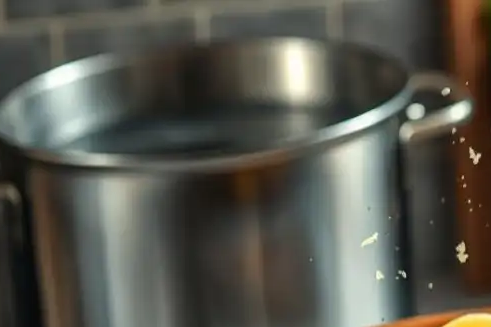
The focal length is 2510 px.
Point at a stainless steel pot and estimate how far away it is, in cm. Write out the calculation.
Location: (192, 216)
Endpoints: (15, 302), (461, 86)
Size in the image = √((461 − 15)² + (302 − 86)²) = 496 px
True size ≈ 23.9 cm
Depth = focal length × true size / size in the image = 2510 × 23.9 / 496 = 120.9 cm
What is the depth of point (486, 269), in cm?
145.6
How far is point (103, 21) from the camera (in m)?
1.384
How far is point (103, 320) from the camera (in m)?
1.201
